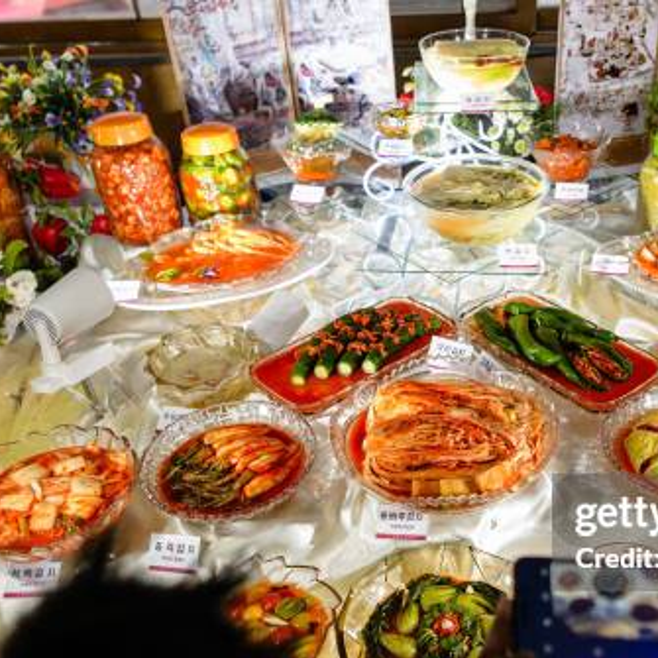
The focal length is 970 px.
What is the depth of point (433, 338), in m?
1.30
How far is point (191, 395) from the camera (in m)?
1.23
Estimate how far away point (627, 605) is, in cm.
83.2
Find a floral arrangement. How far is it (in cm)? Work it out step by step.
Position in the image: (54, 144)
Opposite edges: (50, 54), (57, 277)
Apparent size = √((57 - 50)² + (277 - 54)²) = 223 px
True size ≈ 36.6 cm
Distance = focal length · true size / apparent size = 970 · 36.6 / 223 = 159.2 cm
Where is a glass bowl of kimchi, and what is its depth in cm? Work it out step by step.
Position in the image: (444, 438)
Opposite edges: (332, 438), (556, 435)
Apparent size = √((556 - 332)² + (438 - 435)²) = 224 px
True size ≈ 25.7 cm
Distance = focal length · true size / apparent size = 970 · 25.7 / 224 = 111.3 cm
